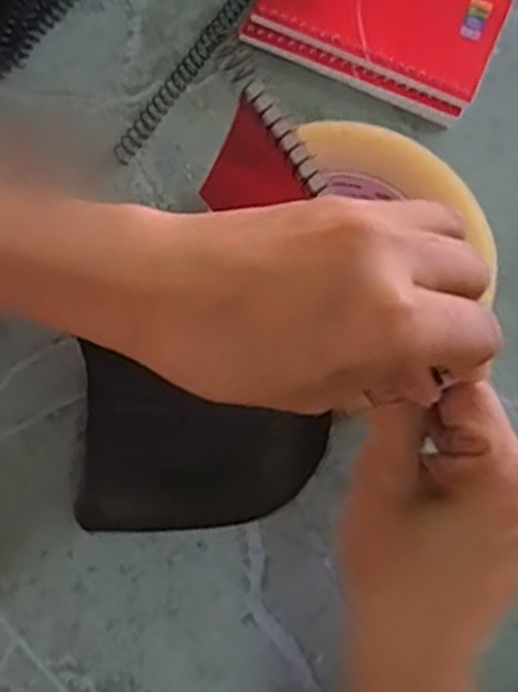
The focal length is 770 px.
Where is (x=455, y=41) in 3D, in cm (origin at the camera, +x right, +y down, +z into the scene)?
(11.1, -17.5, 43.9)

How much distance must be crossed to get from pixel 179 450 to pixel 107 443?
0.033 meters

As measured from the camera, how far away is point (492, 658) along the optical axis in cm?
37.8

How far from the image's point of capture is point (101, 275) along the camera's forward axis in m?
0.218

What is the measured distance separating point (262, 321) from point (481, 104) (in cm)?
29.7

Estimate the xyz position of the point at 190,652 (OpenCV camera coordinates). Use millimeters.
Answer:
(-33, 132, 359)

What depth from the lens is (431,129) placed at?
0.442m

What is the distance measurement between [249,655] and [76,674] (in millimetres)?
76

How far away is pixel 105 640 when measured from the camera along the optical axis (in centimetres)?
35.4

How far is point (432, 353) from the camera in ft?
0.719

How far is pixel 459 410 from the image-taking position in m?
0.269

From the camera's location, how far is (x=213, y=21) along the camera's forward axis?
436 millimetres

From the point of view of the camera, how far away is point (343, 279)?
0.687ft

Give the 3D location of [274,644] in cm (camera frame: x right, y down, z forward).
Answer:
(0.4, 12.8, 36.5)

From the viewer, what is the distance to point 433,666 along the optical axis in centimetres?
26.2
